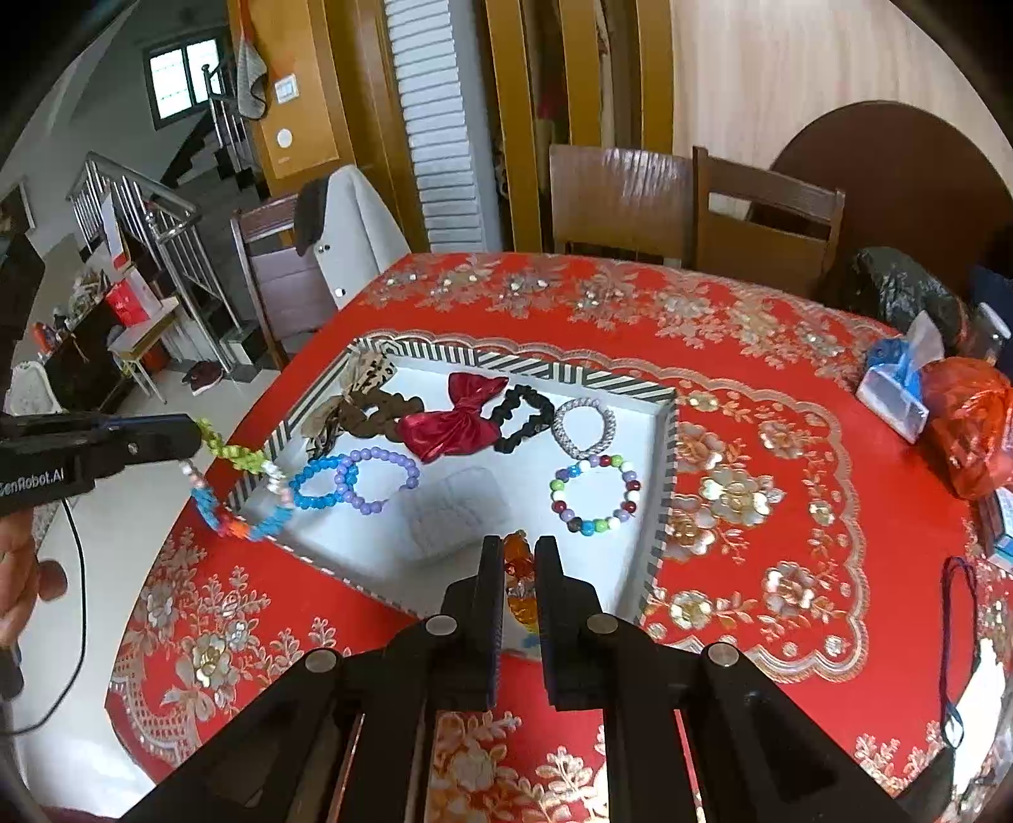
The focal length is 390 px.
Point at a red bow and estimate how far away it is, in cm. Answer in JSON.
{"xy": [462, 430], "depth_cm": 30.9}
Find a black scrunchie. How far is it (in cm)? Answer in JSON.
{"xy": [539, 421], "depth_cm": 31.0}
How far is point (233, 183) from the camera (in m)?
2.023
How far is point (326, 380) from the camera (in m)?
0.359
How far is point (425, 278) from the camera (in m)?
0.545
